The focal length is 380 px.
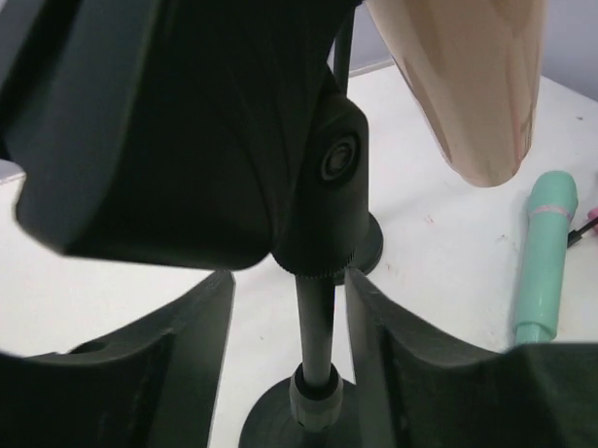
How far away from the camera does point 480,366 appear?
0.134ft

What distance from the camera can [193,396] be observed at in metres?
0.094

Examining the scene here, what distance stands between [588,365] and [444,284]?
353 millimetres

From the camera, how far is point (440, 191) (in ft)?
1.480

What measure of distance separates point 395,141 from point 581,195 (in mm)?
232

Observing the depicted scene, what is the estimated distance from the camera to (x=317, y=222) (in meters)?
0.078

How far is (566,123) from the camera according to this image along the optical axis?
1.776 feet

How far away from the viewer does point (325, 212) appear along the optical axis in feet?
0.250

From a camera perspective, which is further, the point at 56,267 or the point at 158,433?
the point at 56,267

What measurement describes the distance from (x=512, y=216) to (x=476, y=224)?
0.149ft

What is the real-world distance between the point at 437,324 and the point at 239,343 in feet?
0.575

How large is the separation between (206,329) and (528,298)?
1.027 feet

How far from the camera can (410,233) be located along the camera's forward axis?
408mm

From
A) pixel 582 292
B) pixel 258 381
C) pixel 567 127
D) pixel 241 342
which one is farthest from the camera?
pixel 567 127

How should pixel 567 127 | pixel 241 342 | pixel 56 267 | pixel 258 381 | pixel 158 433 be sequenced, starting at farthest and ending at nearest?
pixel 567 127, pixel 56 267, pixel 241 342, pixel 258 381, pixel 158 433

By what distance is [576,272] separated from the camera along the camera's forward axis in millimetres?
367

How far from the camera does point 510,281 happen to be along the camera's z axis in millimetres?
363

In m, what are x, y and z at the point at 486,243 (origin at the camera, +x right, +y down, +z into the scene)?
(0.198, 0.021, 0.396)

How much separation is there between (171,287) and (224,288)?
26.4 centimetres

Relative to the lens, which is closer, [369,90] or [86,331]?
[86,331]

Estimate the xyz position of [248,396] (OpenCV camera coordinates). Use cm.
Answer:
(-4.0, 13.7, 29.8)

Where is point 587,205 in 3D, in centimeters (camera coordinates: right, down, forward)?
(33.2, -2.1, 42.9)

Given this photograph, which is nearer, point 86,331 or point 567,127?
point 86,331
